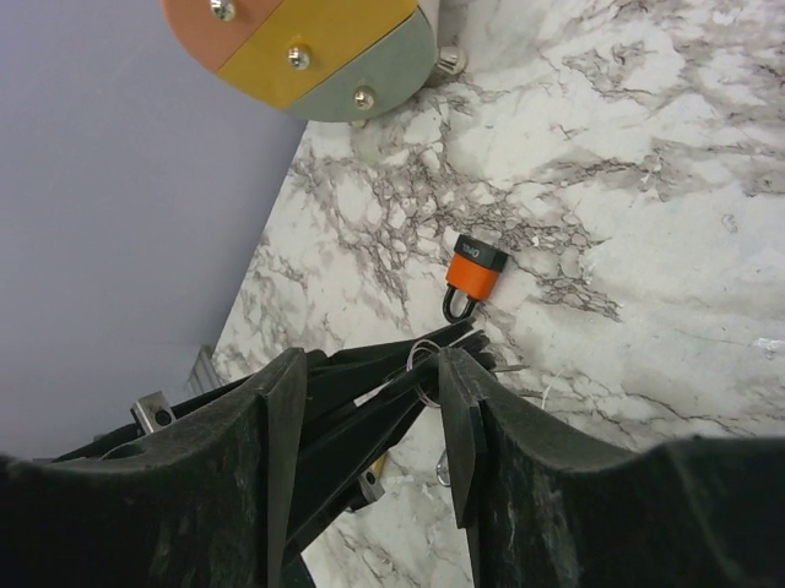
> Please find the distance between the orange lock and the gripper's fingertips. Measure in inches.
9.7
